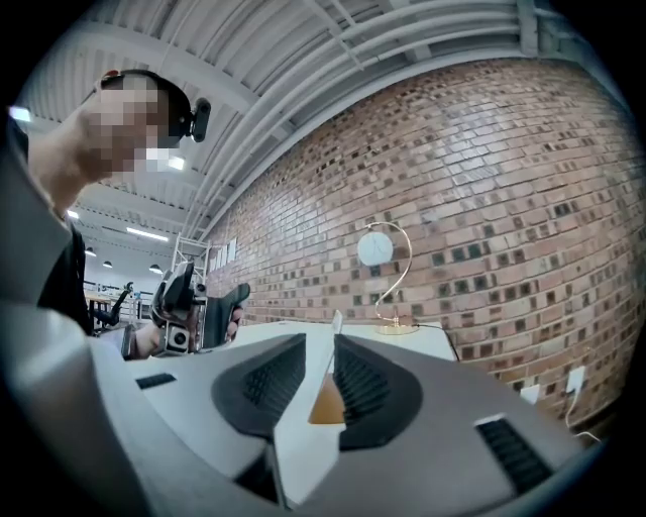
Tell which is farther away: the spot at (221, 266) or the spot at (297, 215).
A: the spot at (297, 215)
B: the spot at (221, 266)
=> B
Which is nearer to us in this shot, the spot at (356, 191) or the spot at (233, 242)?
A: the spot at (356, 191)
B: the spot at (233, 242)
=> A
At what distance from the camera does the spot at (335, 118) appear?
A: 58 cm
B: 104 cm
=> B
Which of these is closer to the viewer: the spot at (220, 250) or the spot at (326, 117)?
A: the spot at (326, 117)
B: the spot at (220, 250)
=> A
